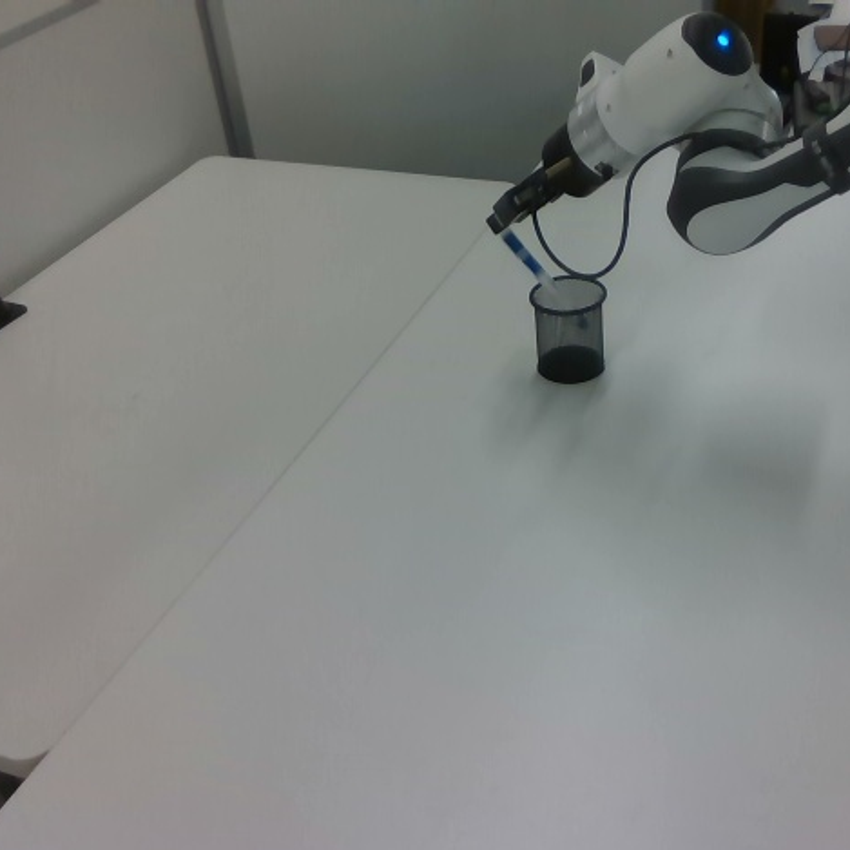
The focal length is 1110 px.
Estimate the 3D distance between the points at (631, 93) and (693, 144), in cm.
7.7
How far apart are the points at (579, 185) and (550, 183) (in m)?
0.032
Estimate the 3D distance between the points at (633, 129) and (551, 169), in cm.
11.7
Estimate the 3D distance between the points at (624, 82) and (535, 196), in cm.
17.4
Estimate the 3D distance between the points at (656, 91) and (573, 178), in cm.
15.2
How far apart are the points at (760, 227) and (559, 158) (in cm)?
23.0
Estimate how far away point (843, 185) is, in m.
0.977
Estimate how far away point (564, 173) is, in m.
1.136
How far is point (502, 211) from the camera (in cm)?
120.5
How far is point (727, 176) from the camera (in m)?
1.003
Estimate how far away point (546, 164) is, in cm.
114.8
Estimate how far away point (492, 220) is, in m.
1.244
